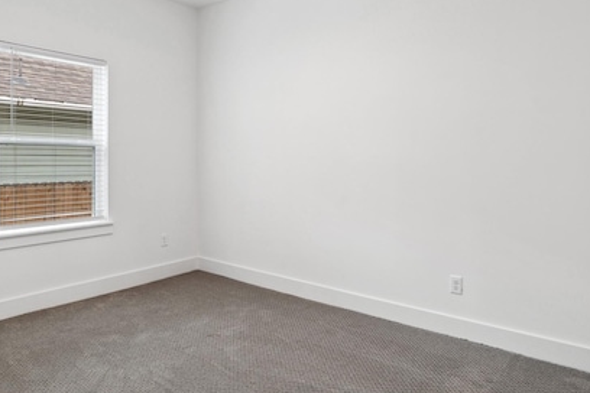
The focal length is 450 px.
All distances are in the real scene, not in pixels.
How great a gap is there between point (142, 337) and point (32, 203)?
1473 millimetres

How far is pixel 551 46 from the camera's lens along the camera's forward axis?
8.72 ft

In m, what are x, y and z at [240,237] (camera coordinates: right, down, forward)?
(-0.54, 0.39, 4.46)

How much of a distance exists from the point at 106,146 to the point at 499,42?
3.21 m

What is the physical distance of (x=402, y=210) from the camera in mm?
3356

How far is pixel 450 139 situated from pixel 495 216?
1.87 feet

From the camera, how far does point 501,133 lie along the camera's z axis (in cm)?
288

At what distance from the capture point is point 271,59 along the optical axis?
4.07 m

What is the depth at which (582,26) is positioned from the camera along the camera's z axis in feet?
8.38

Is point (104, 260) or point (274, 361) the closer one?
point (274, 361)

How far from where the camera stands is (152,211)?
4.37 metres

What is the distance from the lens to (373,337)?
10.4ft

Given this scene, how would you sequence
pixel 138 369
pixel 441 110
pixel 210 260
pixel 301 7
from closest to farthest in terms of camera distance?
pixel 138 369 → pixel 441 110 → pixel 301 7 → pixel 210 260

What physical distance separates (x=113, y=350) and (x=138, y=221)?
1585mm

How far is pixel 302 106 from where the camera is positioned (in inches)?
153

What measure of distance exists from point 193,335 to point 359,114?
6.66 feet

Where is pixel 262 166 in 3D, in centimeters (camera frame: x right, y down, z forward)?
(-31, -29, 422)

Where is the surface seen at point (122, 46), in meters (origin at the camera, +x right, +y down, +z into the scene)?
(-1.59, -1.37, 3.97)

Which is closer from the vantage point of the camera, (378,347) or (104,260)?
(378,347)

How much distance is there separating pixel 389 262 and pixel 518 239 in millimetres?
918

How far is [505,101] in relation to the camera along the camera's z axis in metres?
2.85

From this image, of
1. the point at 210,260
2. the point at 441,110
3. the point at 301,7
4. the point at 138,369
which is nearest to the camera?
the point at 138,369
